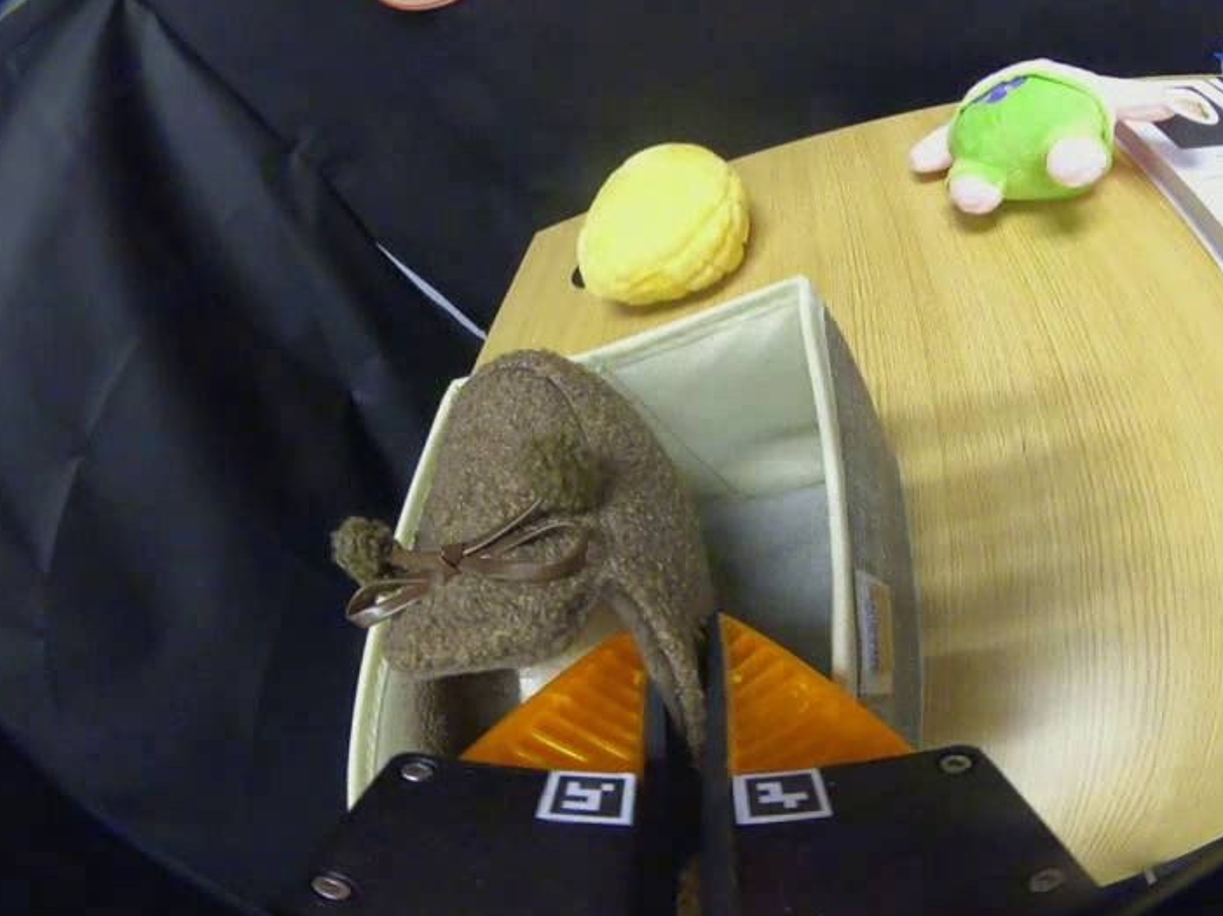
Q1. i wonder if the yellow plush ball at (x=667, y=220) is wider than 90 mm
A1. yep

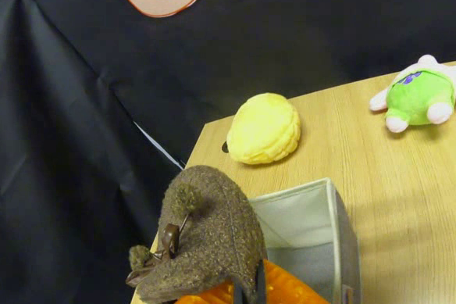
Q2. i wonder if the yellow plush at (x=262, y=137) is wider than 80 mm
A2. yep

